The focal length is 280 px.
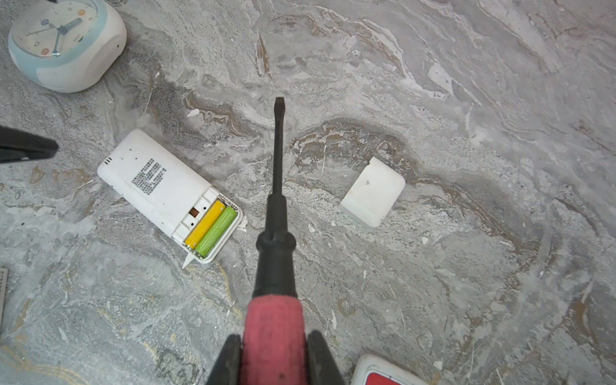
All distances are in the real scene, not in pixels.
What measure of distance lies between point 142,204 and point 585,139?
404 millimetres

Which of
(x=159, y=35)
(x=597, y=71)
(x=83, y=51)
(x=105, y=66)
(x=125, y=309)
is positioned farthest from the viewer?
(x=597, y=71)

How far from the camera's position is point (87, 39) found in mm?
244

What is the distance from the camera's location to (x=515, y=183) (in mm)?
277

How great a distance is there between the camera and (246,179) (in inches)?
9.91

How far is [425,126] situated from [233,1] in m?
0.251

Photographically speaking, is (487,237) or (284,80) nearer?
(487,237)

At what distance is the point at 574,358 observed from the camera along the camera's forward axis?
0.237 metres

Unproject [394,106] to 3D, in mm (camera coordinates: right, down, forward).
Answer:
(83, -81, 291)

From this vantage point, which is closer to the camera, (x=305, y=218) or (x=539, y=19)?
(x=305, y=218)

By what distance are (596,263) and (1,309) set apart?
18.92 inches

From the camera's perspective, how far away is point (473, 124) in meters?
0.292

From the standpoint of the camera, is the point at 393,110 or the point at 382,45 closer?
the point at 393,110

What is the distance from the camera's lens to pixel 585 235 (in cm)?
26.8

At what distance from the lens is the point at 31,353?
19.1 centimetres

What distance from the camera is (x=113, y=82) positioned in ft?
0.881

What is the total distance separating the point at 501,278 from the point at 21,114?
0.466 m

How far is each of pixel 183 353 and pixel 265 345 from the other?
0.548 ft

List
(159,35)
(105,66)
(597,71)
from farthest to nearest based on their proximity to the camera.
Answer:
(597,71), (159,35), (105,66)

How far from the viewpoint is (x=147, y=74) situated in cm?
27.5

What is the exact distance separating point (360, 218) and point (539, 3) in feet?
1.066

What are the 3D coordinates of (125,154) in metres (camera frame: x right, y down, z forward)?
(-0.162, -0.031, 0.227)

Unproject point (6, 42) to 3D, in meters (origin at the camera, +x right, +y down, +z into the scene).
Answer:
(-0.342, -0.161, 0.271)
